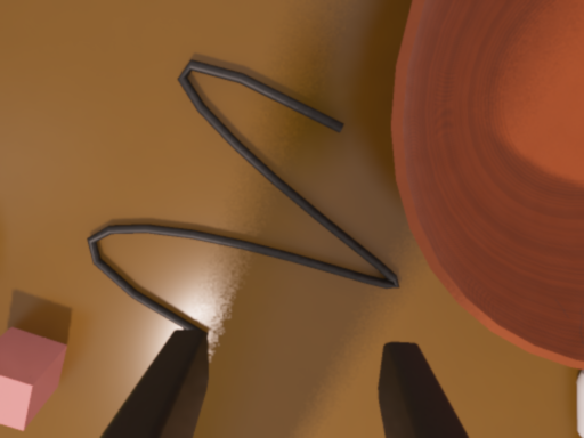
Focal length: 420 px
the surface at (358, 313) z distance from camera: 0.20 meters
nearer of the block located at (26, 375) and the surface at (437, 134): the surface at (437, 134)
nearer of the surface at (422, 224) and the surface at (193, 205): the surface at (422, 224)
the surface at (437, 134) → the block located at (26, 375) length: 0.20 meters
more distant: the surface at (140, 175) or the surface at (451, 364): the surface at (451, 364)
